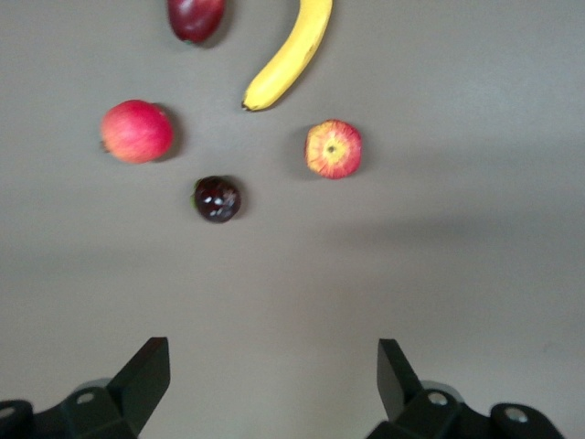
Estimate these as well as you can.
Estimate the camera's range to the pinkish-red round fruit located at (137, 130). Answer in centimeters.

Around 41.0 cm.

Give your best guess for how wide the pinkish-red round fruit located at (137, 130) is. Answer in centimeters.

About 7.8 cm, judging by the image.

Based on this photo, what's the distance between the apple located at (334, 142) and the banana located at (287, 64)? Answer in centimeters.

10.6 cm

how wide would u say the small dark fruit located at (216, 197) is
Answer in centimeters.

roughly 6.1 cm

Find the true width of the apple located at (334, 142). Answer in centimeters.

Maybe 6.4 cm.

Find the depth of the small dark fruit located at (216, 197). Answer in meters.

I'd estimate 0.436 m.

